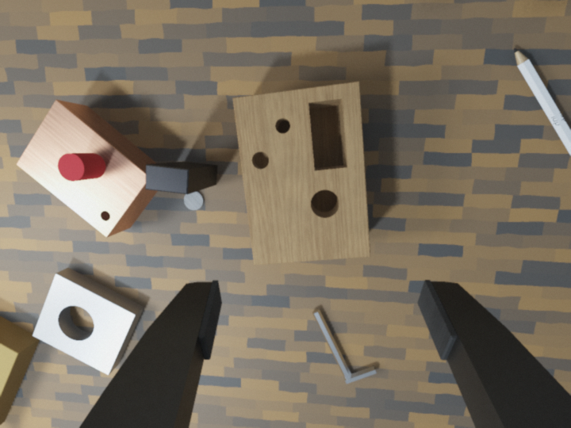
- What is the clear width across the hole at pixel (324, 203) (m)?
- 0.021 metres
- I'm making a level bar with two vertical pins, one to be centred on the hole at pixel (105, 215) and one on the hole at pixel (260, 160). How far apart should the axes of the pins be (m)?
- 0.142 metres
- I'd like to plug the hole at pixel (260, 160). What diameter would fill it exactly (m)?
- 0.013 metres
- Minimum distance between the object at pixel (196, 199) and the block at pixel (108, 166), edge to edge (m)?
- 0.023 metres
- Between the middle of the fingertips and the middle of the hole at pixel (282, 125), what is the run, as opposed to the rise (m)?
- 0.067 metres
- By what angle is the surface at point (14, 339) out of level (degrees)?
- 90 degrees
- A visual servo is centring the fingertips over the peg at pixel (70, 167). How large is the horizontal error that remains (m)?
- 0.186 metres
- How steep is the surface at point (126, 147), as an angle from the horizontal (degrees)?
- 90 degrees
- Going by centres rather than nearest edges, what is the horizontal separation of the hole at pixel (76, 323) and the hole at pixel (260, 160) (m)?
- 0.247 metres
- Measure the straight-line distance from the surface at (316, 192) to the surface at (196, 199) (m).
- 0.119 metres
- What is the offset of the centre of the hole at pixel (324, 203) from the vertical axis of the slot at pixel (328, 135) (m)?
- 0.050 metres
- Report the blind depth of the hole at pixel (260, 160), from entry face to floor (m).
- 0.011 metres
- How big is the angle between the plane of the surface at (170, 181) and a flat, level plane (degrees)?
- 0 degrees
